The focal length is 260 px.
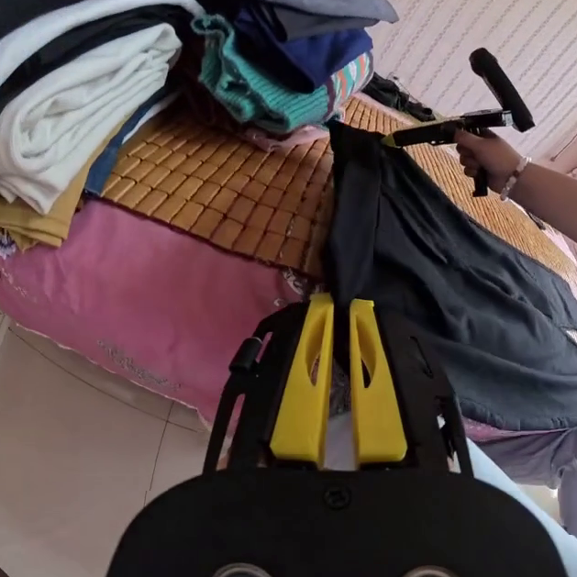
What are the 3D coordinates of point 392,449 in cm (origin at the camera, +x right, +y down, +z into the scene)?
(2.5, 4.3, 5.6)

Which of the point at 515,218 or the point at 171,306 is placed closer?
the point at 171,306

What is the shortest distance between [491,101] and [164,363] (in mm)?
2602

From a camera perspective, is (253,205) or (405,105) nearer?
(253,205)

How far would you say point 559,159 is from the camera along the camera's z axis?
1346mm

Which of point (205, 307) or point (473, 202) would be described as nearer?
point (205, 307)

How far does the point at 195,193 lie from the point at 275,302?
18.0 cm

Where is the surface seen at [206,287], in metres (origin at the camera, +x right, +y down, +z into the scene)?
(-0.084, -0.001, 0.263)

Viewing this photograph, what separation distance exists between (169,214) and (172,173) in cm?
8.1

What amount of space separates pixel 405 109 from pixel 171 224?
4.300 feet

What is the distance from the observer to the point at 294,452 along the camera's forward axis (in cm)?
6.1

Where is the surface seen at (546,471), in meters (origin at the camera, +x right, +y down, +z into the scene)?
(0.655, 0.508, 0.340)

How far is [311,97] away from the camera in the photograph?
0.316 m

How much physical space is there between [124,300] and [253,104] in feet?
0.941

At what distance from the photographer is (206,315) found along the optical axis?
25.3 centimetres

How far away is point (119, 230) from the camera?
26.5 cm

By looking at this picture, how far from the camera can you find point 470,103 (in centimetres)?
142.7

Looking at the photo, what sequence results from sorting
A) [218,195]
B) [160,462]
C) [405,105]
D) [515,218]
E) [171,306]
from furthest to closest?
[405,105] → [515,218] → [160,462] → [218,195] → [171,306]

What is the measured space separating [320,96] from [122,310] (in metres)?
0.379

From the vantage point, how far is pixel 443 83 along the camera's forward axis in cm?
140.1

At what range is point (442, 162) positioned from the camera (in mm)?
749

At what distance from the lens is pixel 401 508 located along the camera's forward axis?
0.126 ft

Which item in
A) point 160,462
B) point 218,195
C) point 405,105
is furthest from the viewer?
point 405,105
